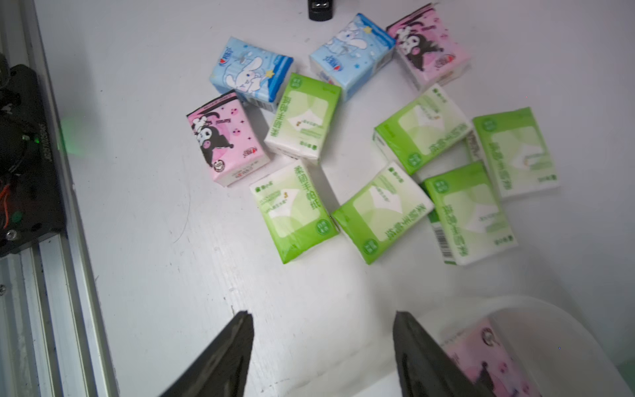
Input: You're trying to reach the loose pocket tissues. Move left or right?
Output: right
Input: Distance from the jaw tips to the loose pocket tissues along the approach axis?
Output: around 104 millimeters
